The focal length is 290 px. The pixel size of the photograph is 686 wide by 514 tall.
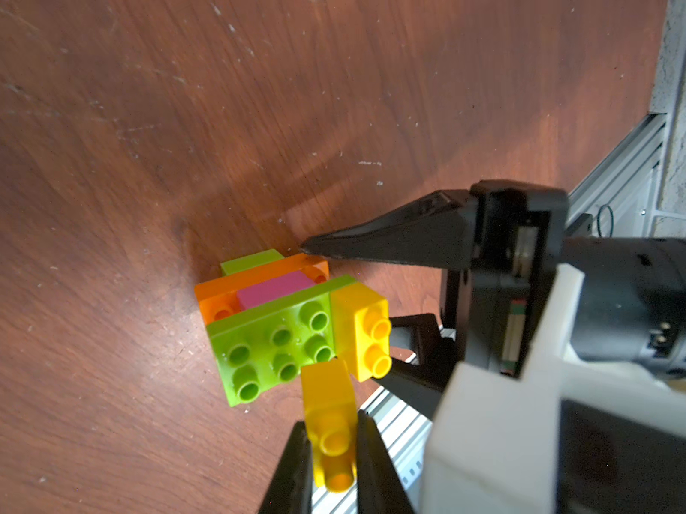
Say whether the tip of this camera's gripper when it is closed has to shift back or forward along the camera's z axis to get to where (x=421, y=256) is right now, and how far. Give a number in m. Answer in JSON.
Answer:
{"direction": "forward", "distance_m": 0.036}

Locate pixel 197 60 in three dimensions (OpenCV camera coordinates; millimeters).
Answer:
(-66, -82, 130)

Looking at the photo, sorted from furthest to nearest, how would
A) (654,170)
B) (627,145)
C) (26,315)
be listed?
1. (654,170)
2. (627,145)
3. (26,315)

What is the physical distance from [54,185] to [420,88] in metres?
0.202

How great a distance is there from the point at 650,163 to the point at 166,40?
0.621m

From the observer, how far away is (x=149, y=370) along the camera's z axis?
15.7 centimetres

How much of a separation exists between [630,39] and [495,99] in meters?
0.218

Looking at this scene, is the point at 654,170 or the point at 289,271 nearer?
the point at 289,271

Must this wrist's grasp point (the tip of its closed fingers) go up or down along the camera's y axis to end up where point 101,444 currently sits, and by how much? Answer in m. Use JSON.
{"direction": "down", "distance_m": 0.046}

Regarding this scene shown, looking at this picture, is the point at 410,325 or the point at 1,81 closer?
the point at 1,81

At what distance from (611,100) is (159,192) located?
17.75 inches

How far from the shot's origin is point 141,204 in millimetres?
134

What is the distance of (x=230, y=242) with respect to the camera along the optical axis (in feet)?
0.521

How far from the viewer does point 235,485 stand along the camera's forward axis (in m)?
0.213

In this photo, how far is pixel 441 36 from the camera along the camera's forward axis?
0.190 meters

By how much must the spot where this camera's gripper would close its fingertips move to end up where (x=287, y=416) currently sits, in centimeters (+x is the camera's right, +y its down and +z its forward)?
(-4.1, 6.3, 12.5)

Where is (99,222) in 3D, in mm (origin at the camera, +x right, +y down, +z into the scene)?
(-110, -15, 128)

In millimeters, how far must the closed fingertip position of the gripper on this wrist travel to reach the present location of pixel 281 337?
39

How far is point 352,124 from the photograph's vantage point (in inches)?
6.93

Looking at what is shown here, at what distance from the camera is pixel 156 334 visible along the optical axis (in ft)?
0.503

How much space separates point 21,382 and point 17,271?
0.052 m

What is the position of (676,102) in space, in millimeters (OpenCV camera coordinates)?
(461, -200, 417)

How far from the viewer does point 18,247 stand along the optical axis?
11.7 centimetres

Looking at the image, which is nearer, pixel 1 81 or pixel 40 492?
pixel 1 81

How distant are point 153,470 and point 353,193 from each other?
20.9cm

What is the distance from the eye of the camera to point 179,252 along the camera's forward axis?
0.485 feet

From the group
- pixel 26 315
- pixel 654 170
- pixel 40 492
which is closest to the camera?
pixel 26 315
